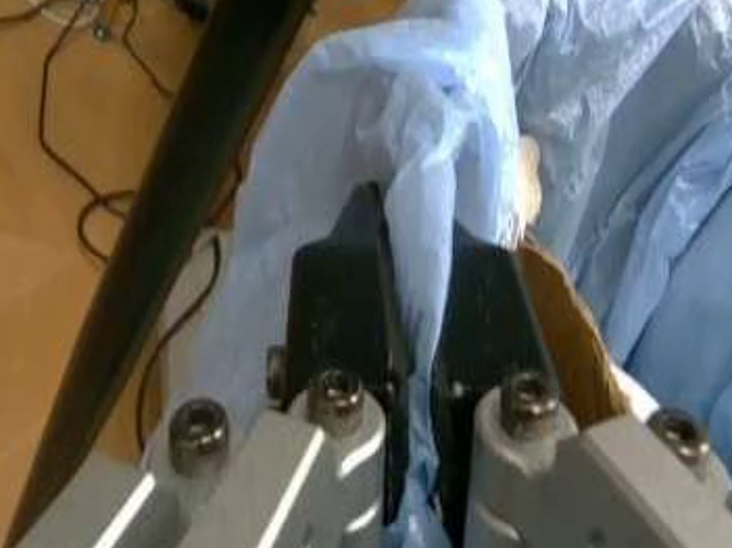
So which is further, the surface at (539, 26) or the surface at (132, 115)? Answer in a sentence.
Of the surface at (539, 26) and the surface at (132, 115), the one farther from the camera is the surface at (132, 115).

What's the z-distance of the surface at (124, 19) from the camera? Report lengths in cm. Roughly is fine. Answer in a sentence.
The range from the camera to the surface at (124, 19) is 122 cm.

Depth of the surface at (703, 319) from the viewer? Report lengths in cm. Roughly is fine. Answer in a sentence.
The range from the camera to the surface at (703, 319) is 21 cm.

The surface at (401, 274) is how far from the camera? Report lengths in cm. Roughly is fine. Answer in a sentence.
The distance from the camera to the surface at (401, 274) is 11 cm.

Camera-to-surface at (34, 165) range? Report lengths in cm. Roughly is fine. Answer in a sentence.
Along the camera's viewing axis, the surface at (34, 165) is 99 cm out.

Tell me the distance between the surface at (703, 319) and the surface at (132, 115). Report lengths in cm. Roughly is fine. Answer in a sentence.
The estimated distance from the surface at (132, 115) to the surface at (703, 319) is 106 cm.

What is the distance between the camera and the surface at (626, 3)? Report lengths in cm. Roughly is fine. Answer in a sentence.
Relative to the camera, the surface at (626, 3) sits at a depth of 17 cm.

